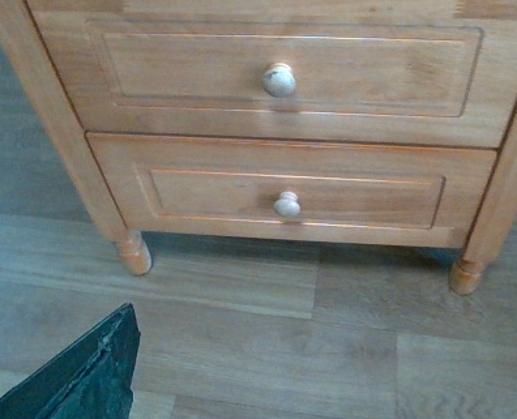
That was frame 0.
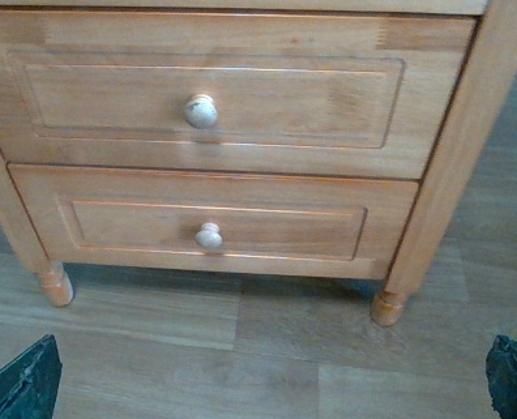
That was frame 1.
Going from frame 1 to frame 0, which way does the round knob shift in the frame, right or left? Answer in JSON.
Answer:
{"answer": "right"}
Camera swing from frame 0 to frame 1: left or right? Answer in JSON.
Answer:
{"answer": "right"}
